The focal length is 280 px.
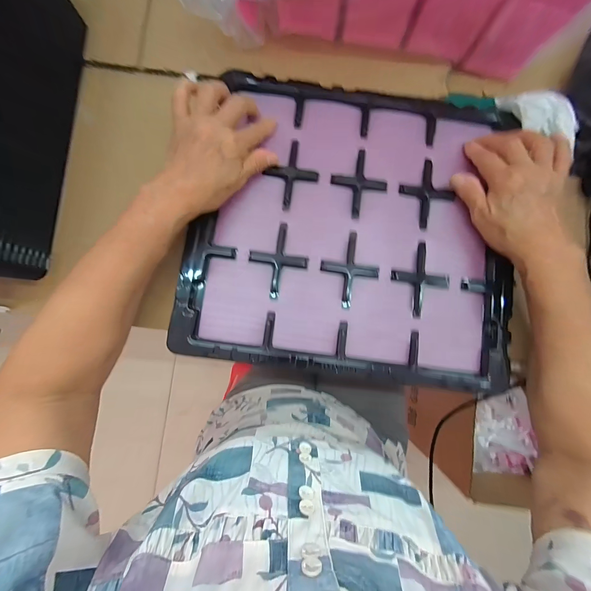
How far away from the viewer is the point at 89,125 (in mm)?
336

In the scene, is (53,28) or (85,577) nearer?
(85,577)

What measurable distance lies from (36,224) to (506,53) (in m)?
0.58

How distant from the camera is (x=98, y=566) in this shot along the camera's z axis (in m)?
0.19

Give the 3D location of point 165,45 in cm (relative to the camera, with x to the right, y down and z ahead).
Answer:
(-16.6, -31.9, 35.4)

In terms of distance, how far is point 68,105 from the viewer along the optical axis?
32.7cm

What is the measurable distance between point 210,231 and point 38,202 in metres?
0.19

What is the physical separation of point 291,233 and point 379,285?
0.12 metres

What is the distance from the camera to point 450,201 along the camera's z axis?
32.6 centimetres

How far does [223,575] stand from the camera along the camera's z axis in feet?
0.56

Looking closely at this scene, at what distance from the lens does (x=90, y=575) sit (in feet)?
0.60

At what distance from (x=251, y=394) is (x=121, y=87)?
465 mm

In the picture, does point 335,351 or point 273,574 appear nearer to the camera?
point 273,574

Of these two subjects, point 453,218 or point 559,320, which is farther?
point 453,218

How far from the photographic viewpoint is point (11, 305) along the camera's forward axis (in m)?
0.33

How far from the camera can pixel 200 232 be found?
1.016ft

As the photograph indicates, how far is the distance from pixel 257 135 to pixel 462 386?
362 mm

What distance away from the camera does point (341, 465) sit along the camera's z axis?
0.870ft

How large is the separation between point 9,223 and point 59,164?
0.09 metres

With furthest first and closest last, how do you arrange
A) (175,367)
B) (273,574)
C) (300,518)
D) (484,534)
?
(175,367) → (484,534) → (300,518) → (273,574)

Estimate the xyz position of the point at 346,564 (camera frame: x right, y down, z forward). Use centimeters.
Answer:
(3.2, 16.9, 17.5)

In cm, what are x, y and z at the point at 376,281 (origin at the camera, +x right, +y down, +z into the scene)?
(9.3, -1.6, 31.8)

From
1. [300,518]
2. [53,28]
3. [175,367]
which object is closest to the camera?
[300,518]
